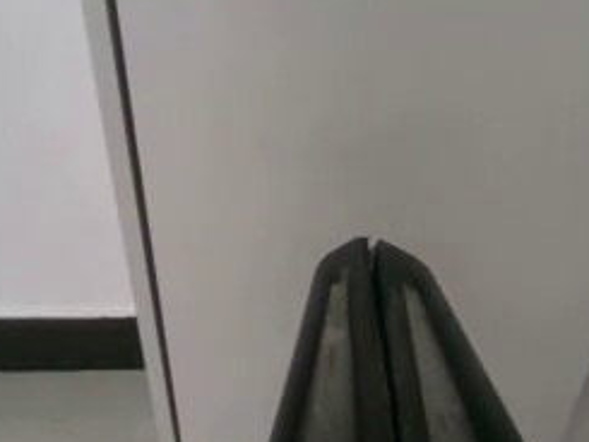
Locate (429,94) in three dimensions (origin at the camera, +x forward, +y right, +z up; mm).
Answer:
(281, 47, 44)

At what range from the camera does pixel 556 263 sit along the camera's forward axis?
1.100 feet

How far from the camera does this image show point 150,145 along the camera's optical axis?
281mm

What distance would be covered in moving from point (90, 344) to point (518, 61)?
50.5 cm

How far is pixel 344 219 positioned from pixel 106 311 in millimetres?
404

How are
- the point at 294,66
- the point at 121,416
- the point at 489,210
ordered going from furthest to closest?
the point at 121,416 > the point at 489,210 > the point at 294,66

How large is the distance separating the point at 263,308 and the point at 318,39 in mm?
122

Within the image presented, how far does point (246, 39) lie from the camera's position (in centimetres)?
26.2

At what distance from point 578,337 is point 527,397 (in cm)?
4.6

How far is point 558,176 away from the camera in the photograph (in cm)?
30.7

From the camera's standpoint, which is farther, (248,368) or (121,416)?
(121,416)

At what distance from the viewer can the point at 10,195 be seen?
1.946 feet

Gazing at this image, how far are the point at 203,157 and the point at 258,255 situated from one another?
5.1 cm

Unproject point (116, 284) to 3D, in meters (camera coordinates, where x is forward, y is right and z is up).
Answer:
(0.649, -0.147, -0.053)

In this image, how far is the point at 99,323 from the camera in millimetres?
668

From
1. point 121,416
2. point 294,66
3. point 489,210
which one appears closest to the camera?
point 294,66

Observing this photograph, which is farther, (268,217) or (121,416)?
(121,416)

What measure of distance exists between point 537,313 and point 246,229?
0.464 ft

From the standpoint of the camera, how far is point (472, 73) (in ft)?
0.909

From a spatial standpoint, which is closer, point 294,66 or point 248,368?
point 294,66

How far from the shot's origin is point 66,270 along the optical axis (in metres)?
0.638

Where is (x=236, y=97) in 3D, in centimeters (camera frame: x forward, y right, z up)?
(27.4, -2.0, 4.2)

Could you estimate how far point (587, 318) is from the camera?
359 mm
